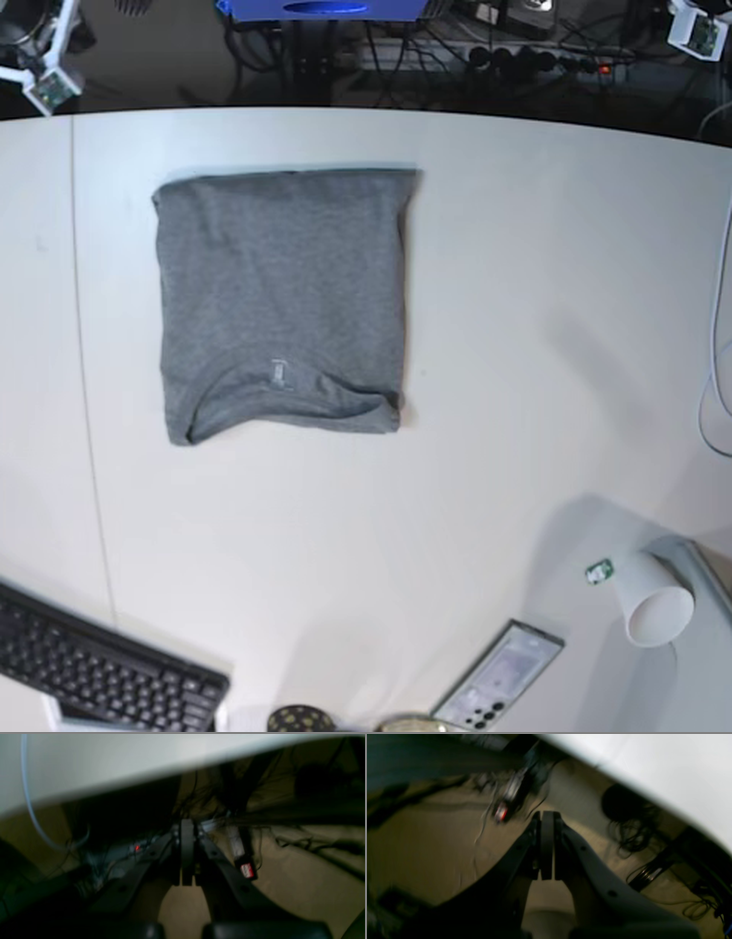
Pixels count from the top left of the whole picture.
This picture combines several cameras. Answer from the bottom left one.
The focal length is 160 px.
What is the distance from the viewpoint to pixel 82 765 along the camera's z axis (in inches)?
6.46

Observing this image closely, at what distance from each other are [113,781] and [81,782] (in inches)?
1.35

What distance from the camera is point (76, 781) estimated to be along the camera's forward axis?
0.166 metres

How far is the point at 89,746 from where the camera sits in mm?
162

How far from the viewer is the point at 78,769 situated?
0.164 meters

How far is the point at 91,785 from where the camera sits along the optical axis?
167 mm

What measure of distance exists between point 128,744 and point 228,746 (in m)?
0.105

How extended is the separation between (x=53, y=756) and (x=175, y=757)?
0.132 metres

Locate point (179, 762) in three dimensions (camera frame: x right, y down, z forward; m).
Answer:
(-0.006, -0.080, 0.164)

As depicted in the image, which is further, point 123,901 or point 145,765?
point 145,765

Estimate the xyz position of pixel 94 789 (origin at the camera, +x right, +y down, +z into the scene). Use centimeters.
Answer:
(-10.0, -5.4, 17.0)

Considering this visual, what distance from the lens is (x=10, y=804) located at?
6.71 inches

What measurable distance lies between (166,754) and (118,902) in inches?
6.07

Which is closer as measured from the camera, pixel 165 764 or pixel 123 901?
pixel 123 901

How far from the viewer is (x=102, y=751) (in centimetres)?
16.4

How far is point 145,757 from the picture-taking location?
0.535 ft
